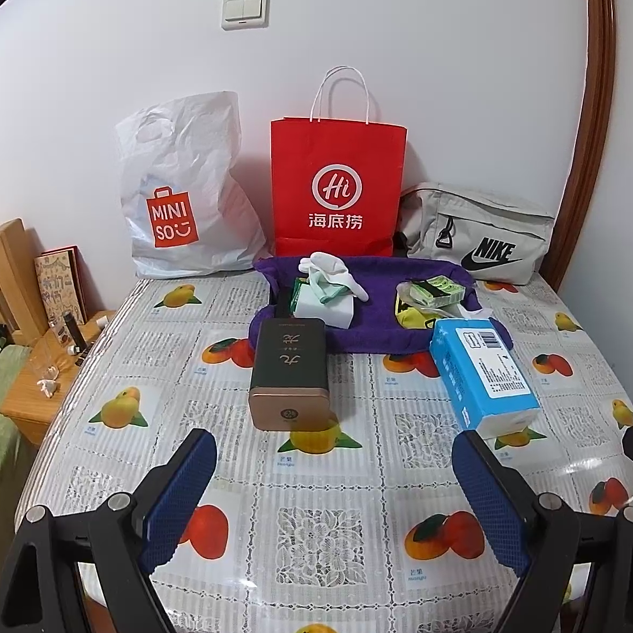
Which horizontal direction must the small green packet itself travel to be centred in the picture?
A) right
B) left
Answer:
B) left
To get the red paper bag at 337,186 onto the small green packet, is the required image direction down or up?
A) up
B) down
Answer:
B) down
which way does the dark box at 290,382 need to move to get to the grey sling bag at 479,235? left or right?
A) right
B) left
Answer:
A) right
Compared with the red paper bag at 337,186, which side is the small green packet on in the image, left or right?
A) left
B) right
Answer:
B) right
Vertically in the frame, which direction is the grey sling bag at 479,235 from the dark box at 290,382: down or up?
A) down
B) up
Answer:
B) up
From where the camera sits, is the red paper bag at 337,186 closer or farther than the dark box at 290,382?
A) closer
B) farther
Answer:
B) farther
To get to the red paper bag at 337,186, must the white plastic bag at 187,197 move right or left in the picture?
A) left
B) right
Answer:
B) right
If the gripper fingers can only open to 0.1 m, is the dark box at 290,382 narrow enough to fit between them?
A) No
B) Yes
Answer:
B) Yes
